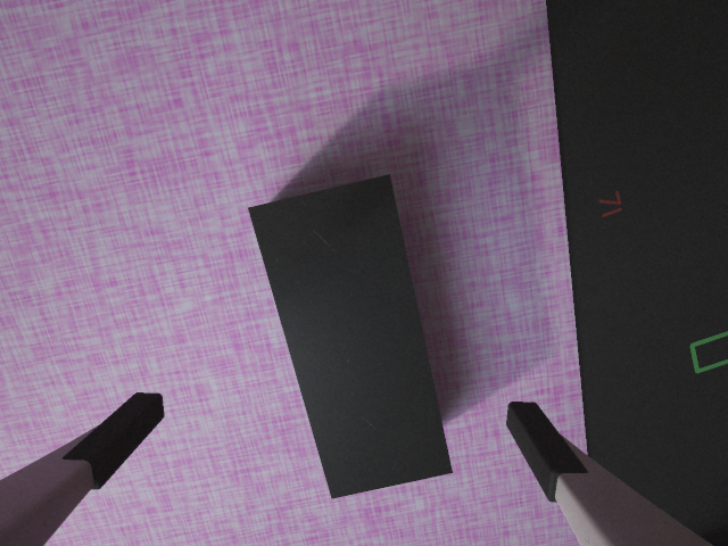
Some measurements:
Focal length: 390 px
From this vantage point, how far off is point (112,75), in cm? Approx. 16.5 cm
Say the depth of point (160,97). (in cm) Approx. 16.8 cm
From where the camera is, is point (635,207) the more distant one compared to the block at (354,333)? Yes
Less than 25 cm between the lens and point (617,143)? Yes
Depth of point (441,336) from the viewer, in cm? Approx. 19.2 cm
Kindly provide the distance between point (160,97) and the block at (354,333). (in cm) Approx. 12.9 cm
